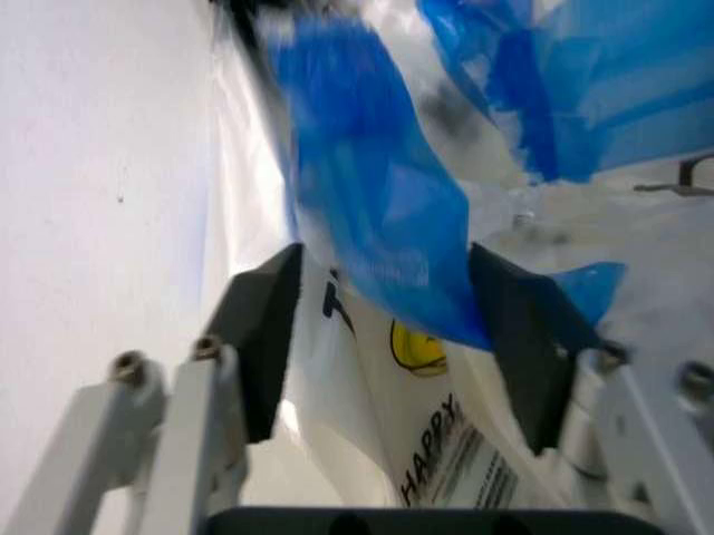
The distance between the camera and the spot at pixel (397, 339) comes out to 26.6 centimetres.
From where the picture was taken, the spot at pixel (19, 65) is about 18.2 centimetres away.
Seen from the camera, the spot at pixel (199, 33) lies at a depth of 21.2 centimetres.
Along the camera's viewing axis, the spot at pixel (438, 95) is 23.7 centimetres out.
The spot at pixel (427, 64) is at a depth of 23.2 centimetres.
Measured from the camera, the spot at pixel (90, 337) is 20.2 centimetres away.
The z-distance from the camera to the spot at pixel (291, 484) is 25.5 centimetres.
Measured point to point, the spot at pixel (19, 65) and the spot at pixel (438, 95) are 23.1 centimetres apart.
